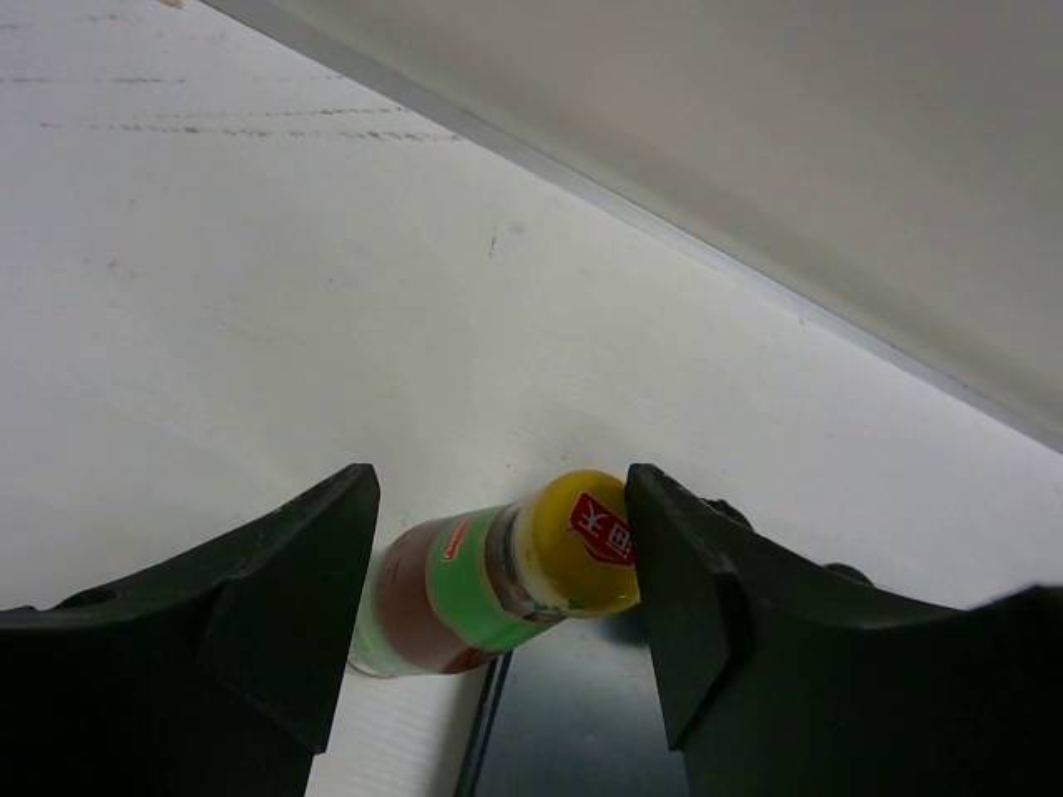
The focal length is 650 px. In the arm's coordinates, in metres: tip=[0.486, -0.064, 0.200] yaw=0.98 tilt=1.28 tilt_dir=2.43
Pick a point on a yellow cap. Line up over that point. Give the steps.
Yellow cap: at (582, 540)
Where the gripper would land: (451, 515)
Error right in the picture ≈ 0.016 m
Error up in the picture ≈ -0.015 m
Picture right, in the arm's axes = (cos(yaw), sin(yaw)) = (cos(0.98), sin(0.98)) = (0.557, 0.830)
Picture up, in the arm's axes = (-sin(yaw), cos(yaw)) = (-0.830, 0.557)
Move = error right * picture right + error up * picture up = 0.016 * (0.557, 0.830) + (-0.015) * (-0.830, 0.557) = (0.021, 0.005) m
Goal = tip + move = (0.486, -0.064) + (0.021, 0.005) = (0.507, -0.059) m
Distance to move = sqrt(0.021^2 + 0.005^2) = 0.022 m
Already lined up (within 0.02 m)? 0.022 >= 0.02, so no
